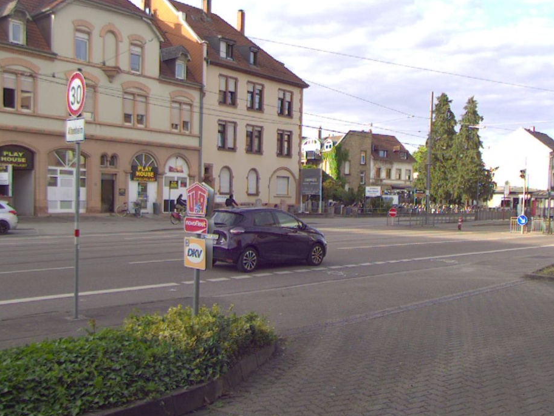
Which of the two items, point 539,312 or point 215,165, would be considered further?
point 215,165

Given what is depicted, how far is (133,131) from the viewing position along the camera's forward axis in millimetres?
40339

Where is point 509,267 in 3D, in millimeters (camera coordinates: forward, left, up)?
(15736, -6125, -1497)

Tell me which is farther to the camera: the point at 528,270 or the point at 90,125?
the point at 90,125

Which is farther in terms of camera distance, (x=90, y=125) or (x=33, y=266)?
(x=90, y=125)

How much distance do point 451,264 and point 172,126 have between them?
2984 cm

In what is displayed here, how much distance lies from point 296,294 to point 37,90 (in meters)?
29.3

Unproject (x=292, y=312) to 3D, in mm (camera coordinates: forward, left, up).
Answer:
(9330, -242, -1572)

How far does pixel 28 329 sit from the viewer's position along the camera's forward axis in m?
7.46

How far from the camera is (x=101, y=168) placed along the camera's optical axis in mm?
38789

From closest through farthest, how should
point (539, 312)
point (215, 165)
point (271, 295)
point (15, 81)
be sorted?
1. point (539, 312)
2. point (271, 295)
3. point (15, 81)
4. point (215, 165)

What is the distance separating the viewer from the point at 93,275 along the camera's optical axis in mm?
12655

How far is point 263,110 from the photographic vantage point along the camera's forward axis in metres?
50.4

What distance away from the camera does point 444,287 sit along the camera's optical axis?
1213 cm

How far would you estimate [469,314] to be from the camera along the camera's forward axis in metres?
9.09

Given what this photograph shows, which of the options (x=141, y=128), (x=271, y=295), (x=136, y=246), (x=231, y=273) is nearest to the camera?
(x=271, y=295)

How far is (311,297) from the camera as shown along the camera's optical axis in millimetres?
10611

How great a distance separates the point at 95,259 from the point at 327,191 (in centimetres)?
5220

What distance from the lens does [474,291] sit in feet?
37.8

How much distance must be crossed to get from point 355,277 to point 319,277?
87 cm

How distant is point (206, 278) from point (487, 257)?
32.8 ft

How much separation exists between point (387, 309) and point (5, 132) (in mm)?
30134

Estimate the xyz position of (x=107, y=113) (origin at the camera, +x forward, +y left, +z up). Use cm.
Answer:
(3871, 1095, 584)
